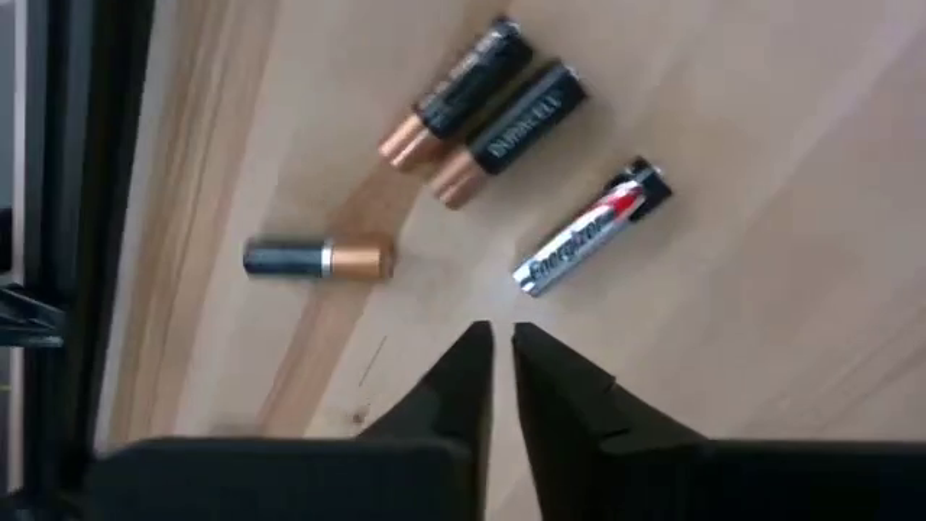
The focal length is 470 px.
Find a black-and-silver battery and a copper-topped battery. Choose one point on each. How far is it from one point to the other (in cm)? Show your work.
Black-and-silver battery: pixel (638, 190), depth: about 12.5 cm
Copper-topped battery: pixel (499, 55), depth: about 11.2 cm
Gap across the image: about 4.9 cm
Depth gap = 12.5 - 11.2 = 1.3 cm
Straight-line distance = sqrt(gap across the image^2 + depth gap^2) = sqrt(4.9^2 + 1.3^2) = 5.1 cm
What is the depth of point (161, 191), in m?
0.165
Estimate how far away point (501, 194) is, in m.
0.142
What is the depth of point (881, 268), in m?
0.130
